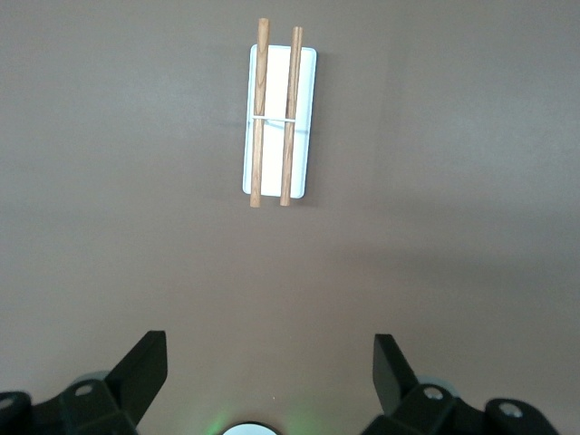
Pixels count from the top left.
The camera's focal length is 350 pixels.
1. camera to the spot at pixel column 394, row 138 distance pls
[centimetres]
58.5 cm
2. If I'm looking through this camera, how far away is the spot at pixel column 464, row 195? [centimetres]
59.6 cm
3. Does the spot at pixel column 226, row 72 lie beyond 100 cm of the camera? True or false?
false
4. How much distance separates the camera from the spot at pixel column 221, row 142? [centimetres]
60.1 cm
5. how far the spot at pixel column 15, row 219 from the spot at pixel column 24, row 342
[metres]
0.249 m
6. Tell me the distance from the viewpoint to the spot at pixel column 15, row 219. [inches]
25.4 in
